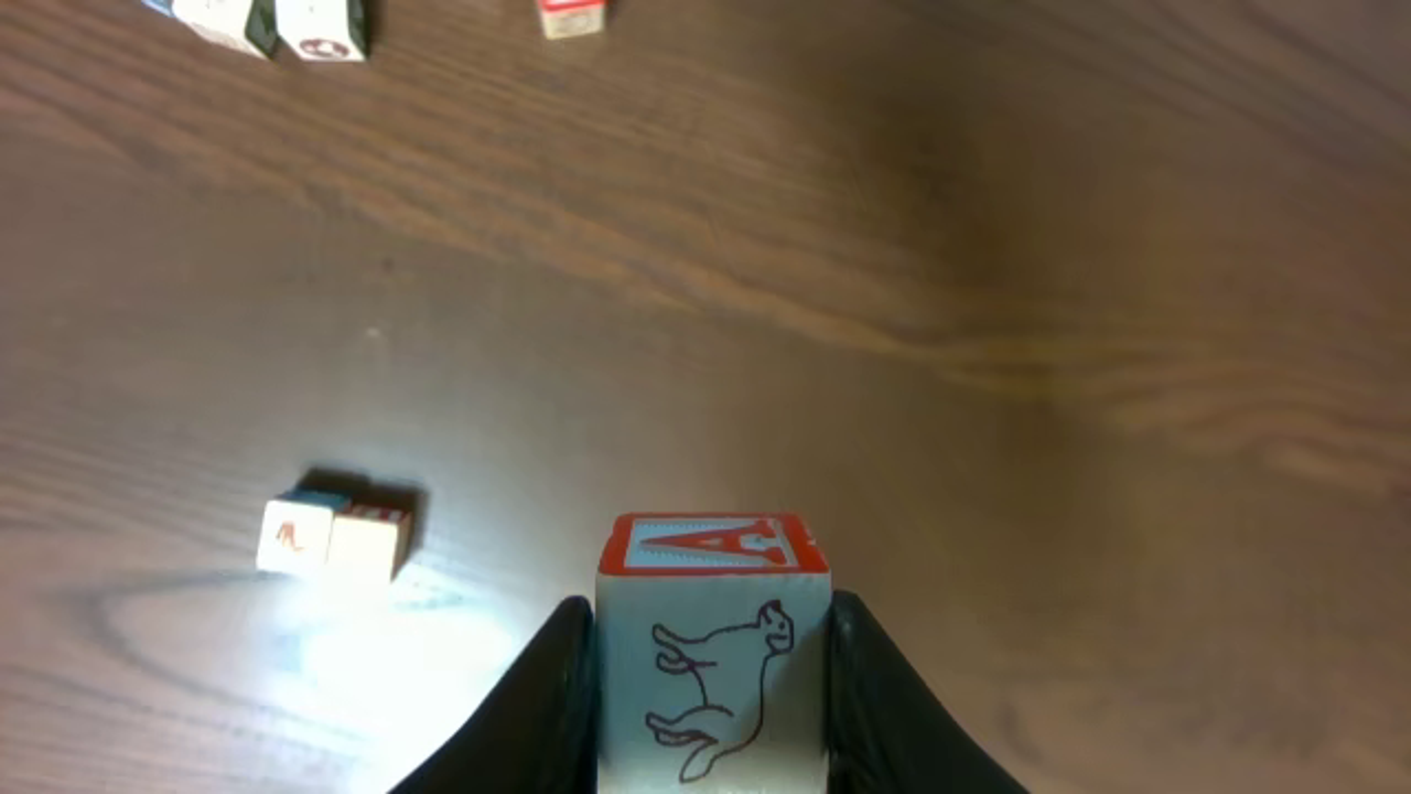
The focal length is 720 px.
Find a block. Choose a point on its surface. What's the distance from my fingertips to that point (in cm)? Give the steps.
Where the fingertips would meet: pixel (697, 657), depth ~ 9.5 cm
Block: pixel (713, 581), depth ~ 8.4 cm
Ahead = object depth - fingertip depth = 8.4 - 9.5 = -1.1 cm
Right of the fingertips ~ 0.2 cm
Down from the fingertips ~ -1.3 cm
Total distance = sqrt(ahead**2 + right**2 + down**2) = sqrt((-1.1)**2 + 0.2**2 + (-1.3)**2) = 1.7 cm
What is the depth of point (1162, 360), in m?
0.430
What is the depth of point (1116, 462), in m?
0.429
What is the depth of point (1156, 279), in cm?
42.6
